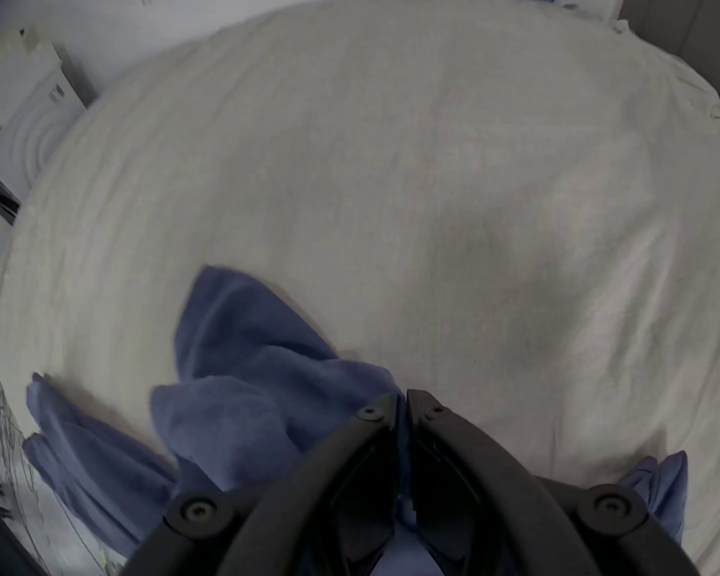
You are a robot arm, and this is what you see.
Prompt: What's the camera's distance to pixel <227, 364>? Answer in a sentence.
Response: It's roughly 162 millimetres from the lens.

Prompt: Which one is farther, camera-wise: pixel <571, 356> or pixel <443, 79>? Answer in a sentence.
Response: I'd go with pixel <443, 79>.

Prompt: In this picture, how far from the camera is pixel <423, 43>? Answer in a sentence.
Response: It's 258 millimetres away.

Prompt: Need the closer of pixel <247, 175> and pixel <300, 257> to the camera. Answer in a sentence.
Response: The closer one is pixel <300, 257>.

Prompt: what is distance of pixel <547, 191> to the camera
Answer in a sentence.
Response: Its depth is about 157 millimetres.

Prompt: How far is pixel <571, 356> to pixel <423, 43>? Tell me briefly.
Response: Just about 369 millimetres.

